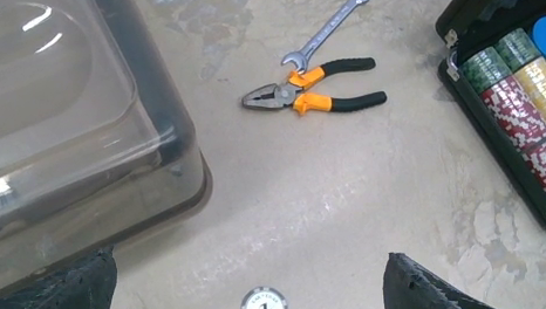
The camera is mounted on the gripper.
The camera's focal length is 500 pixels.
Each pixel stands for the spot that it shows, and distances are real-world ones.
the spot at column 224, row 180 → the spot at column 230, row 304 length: 4.3 in
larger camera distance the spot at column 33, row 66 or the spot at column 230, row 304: the spot at column 230, row 304
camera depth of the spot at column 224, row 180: 18.0 in
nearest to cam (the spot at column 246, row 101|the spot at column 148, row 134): the spot at column 148, row 134
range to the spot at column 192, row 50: 19.3 in
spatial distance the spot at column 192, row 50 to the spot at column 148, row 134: 10.1 in
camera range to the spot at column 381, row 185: 19.0 in
